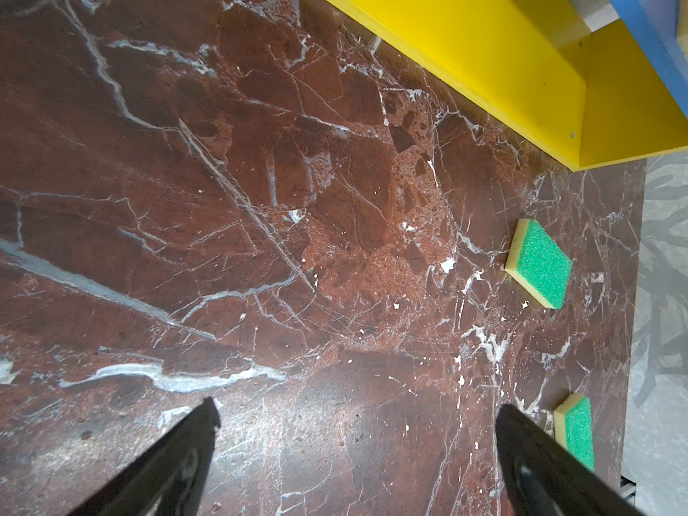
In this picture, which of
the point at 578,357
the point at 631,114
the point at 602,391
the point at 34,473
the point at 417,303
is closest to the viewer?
the point at 34,473

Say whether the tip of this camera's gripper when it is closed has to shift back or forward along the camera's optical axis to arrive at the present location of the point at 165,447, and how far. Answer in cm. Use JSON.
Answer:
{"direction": "back", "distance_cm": 2.0}

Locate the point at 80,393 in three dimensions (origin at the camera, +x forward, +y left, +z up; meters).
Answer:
(0.167, 0.147, -0.071)

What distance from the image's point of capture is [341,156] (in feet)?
0.79

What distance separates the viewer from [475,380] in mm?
331

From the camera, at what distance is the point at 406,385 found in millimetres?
281

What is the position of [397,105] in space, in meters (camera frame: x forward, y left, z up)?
(0.268, -0.050, 0.133)

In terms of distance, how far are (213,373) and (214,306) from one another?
0.138ft

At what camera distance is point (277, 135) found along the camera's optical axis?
8.46 inches

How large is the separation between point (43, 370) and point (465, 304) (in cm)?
33.7

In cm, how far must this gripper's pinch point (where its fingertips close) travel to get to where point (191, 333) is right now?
14.1

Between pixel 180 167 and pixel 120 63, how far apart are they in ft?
0.20

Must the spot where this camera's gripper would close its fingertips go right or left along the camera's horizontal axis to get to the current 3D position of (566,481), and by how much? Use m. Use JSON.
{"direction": "right", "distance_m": 0.046}

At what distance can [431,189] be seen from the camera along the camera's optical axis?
292mm

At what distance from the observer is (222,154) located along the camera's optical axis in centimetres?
19.8

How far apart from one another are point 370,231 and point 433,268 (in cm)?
8.6

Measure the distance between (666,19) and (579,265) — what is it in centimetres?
33.2

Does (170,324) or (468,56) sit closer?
(170,324)

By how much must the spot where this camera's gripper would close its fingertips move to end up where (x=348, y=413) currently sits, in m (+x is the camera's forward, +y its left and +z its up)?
(0.155, 0.000, -0.075)

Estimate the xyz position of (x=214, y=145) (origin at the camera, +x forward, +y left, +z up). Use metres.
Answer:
(0.195, 0.086, 0.070)

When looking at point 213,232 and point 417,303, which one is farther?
point 417,303

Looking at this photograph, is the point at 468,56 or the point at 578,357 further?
the point at 578,357

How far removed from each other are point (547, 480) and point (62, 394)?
0.22m

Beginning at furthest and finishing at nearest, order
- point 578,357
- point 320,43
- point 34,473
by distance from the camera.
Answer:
point 578,357 > point 320,43 > point 34,473

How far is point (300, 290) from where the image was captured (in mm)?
227

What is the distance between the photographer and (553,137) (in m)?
0.38

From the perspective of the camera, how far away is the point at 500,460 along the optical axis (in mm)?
90
